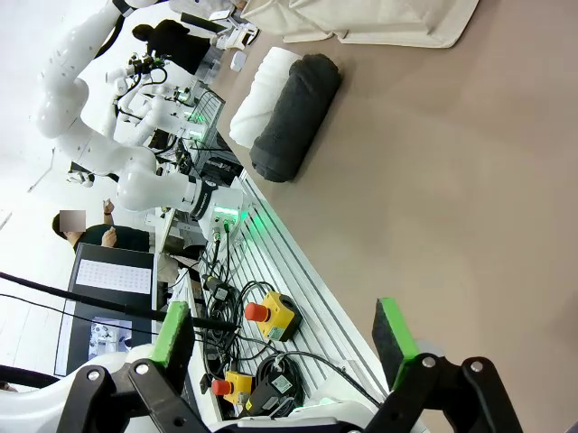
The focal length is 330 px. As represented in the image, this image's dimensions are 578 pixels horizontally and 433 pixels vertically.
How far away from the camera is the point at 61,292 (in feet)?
1.795

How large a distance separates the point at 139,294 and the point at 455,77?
1292mm

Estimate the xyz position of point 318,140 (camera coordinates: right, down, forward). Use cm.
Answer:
(4.4, -12.8, 49.5)

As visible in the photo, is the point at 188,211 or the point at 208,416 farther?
the point at 188,211

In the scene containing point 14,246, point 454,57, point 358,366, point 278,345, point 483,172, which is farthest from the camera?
point 14,246

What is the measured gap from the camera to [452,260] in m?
0.259

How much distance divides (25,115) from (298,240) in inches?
201.62

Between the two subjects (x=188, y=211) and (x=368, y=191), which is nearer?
(x=368, y=191)

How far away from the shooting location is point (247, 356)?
785 mm

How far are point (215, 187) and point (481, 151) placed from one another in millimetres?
881

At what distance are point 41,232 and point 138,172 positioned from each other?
3543 mm

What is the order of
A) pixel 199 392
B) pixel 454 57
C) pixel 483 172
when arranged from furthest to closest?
pixel 199 392 > pixel 454 57 > pixel 483 172

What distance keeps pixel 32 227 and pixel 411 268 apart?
436.8 centimetres

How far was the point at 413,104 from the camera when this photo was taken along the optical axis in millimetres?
343

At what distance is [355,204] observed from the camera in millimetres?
387

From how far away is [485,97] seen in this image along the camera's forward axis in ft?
0.852

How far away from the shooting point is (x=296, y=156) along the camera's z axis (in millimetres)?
497

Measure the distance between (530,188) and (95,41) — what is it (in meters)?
0.874

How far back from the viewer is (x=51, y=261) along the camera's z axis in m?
2.985

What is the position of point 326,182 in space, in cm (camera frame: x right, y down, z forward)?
(5.1, -5.5, 44.8)

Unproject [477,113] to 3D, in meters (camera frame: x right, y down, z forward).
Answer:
(0.179, -0.105, 0.265)

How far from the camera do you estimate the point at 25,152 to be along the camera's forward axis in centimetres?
370.0
